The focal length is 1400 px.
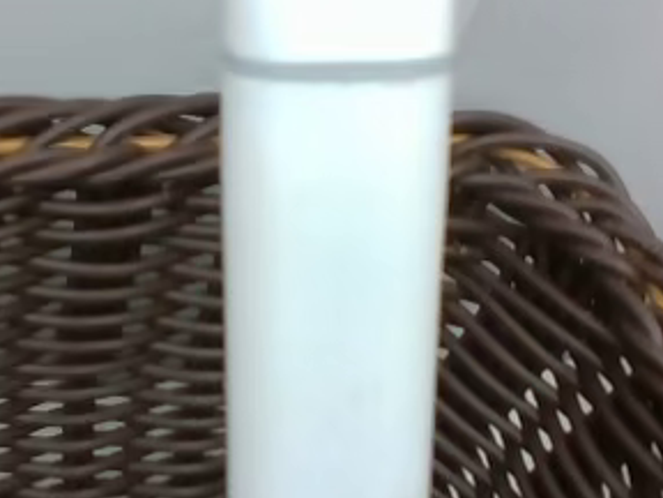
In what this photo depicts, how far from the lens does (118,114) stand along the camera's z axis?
24.3cm

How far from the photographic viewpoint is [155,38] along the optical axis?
0.932ft

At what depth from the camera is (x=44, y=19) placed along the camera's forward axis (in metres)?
0.27

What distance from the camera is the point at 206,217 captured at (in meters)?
0.25

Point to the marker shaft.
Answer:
(328, 317)

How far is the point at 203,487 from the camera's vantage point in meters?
0.29

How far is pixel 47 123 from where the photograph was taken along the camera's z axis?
239 millimetres
